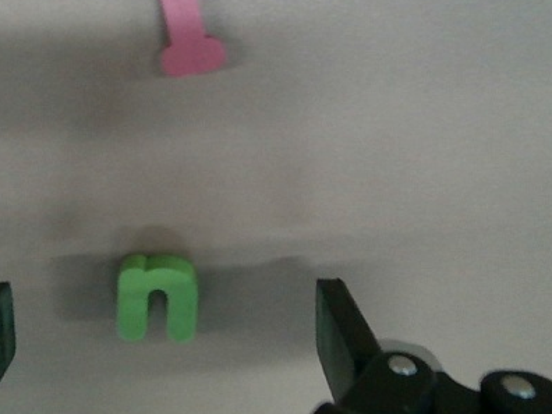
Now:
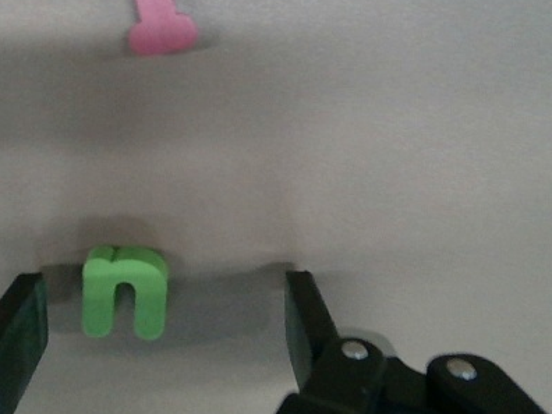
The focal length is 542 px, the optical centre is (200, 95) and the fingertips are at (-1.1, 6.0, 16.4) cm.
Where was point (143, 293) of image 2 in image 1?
[176, 300]
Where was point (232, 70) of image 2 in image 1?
[256, 87]
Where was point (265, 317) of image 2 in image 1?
[291, 305]
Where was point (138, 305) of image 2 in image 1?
[171, 312]
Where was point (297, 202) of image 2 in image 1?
[318, 197]
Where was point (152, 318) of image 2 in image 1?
[184, 322]
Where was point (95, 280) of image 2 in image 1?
[129, 289]
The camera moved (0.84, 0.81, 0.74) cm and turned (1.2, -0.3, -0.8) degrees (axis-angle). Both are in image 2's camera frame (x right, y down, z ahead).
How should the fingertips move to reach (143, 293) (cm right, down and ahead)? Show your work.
Match in image 1: (176, 300)
Lens distortion: small
Corrected for the turn = (176, 300) rotated by (-1.2, 0.3, 0.8) degrees = (176, 313)
Shift in x = 176 - 143 = 33 px
Pixels from centre = 176 - 200 = -24 px
Depth = (focal length * move right - pixels from centre * move ahead) / shift = (542 * 0.84 - (-24) * 0.74) / 33 = (455.28 - (-17.76)) / 33 = 473.04 / 33 = 14.3 cm
Right of the camera = (x - centre x) * depth / focal length = (143 - 200) * 14.3 / 542 = -1.5 cm
Down from the camera = (y - centre y) * depth / focal length = (293 - 95) * 14.3 / 542 = 5.2 cm
Offset = (right, down, depth) - fingertips = (-1.5, 5.2, 14.3) - (-1.1, 6.0, 16.4) = (-0.4, -0.8, -2.1) cm
Between the fingers? yes
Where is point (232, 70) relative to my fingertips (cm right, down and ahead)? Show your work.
Match in image 1: (256, 87)
Lens distortion: small
Corrected for the turn = (256, 87) rotated by (-1.2, 0.3, 0.8) degrees = (259, 99)
Shift in y = 99 - 70 = 29 px
Pixels from centre = 99 - 95 = 4 px
Depth = (focal length * move down - pixels from centre * move ahead) / shift = (542 * 0.81 - 4 * 0.74) / 29 = (439.02 - 2.96) / 29 = 436.06 / 29 = 15.0 cm
Right of the camera = (x - centre x) * depth / focal length = (232 - 200) * 15.0 / 542 = 0.9 cm
Down from the camera = (y - centre y) * depth / focal length = (70 - 95) * 15.0 / 542 = -0.7 cm
Offset = (right, down, depth) - fingertips = (0.9, -0.7, 15.0) - (-1.1, 6.0, 16.4) = (2.0, -6.7, -1.4) cm
Between the fingers? no
